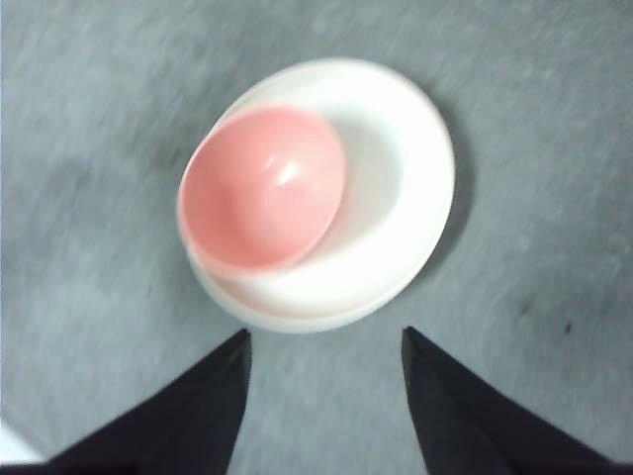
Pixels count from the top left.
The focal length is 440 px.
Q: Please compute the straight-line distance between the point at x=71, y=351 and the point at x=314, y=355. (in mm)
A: approx 218 millimeters
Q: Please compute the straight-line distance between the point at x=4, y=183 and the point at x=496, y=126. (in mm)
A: approx 483 millimeters
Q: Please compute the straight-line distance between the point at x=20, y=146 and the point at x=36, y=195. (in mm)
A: approx 73 millimeters
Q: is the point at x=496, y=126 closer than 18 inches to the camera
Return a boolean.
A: True
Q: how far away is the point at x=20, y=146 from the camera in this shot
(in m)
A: 0.477 meters from the camera.
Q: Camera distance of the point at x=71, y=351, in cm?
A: 37.7 centimeters, roughly.
